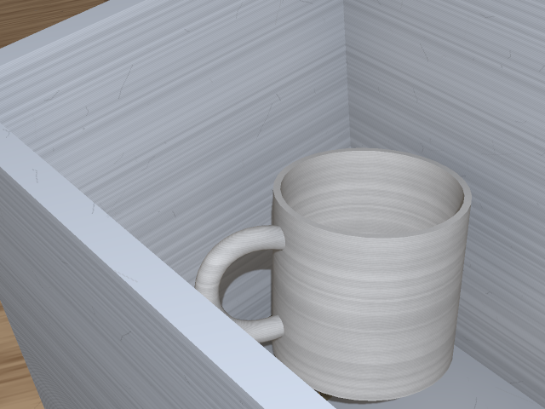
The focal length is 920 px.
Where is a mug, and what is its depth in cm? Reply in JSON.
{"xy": [358, 283], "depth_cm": 35.6}
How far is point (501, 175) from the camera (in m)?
0.39
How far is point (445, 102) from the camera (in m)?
0.40
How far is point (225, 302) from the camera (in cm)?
46.3
